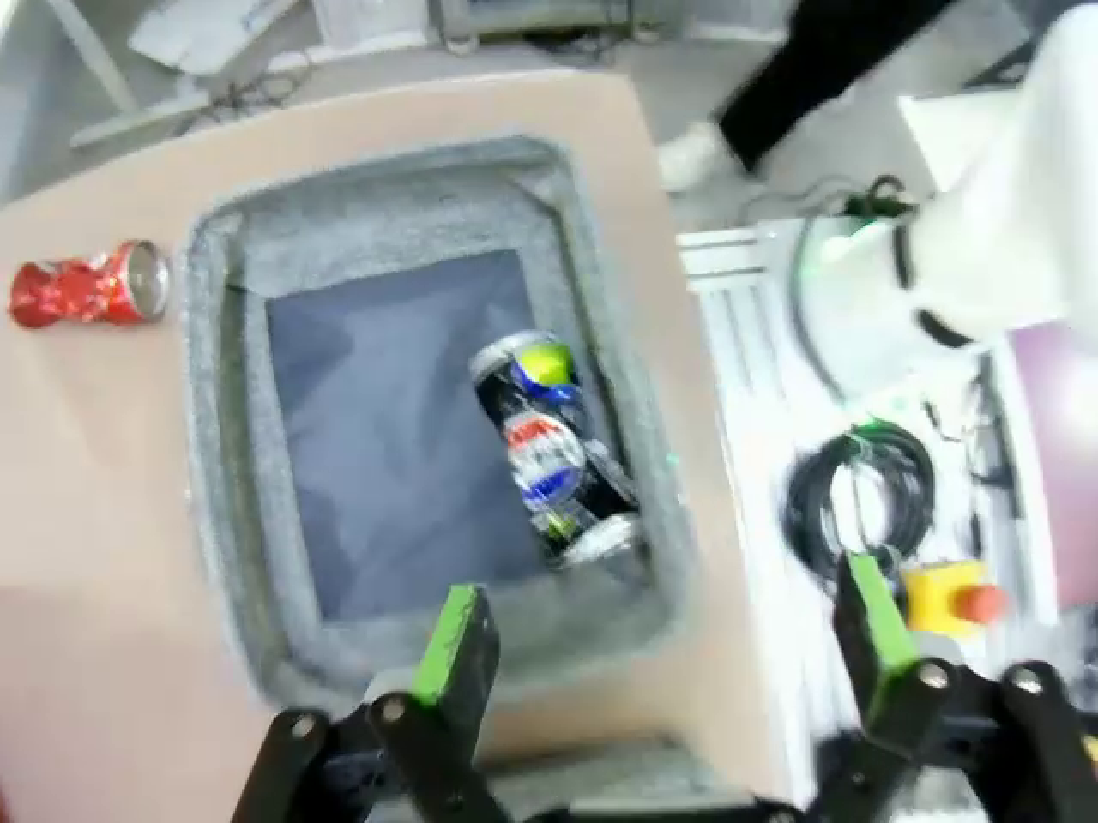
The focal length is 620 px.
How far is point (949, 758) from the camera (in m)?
0.08
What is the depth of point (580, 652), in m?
0.30
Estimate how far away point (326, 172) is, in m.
0.30
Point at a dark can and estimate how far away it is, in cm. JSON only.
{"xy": [577, 492], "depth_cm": 31.4}
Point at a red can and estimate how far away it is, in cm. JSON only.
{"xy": [120, 287], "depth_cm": 31.5}
